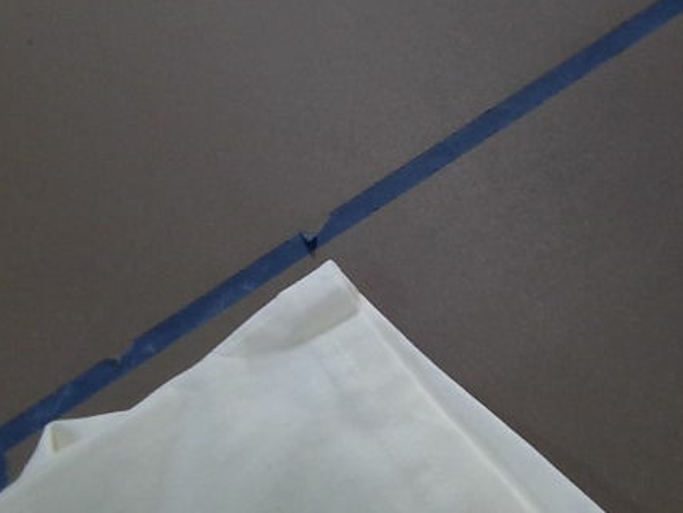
Input: If I drew a straight line from the spot at (367, 162) to the spot at (165, 444), how long would it be in mm?
Output: The spot at (165, 444) lies at a distance from the spot at (367, 162) of about 119 millimetres.
Input: The spot at (606, 308) and the spot at (435, 226): which is further from the camera?
Output: Given the spot at (606, 308) and the spot at (435, 226), the farther one from the lens is the spot at (435, 226).
Input: In this picture, how far from the camera is the spot at (367, 162) in mm?
Output: The depth of the spot at (367, 162) is 271 millimetres.
Input: The spot at (249, 504) — depth in mm?
Output: From the lens, the spot at (249, 504) is about 228 millimetres away.
Input: What distance is the spot at (620, 20) from the camera at in mm?
Output: In this image, the depth of the spot at (620, 20) is roughly 271 millimetres.
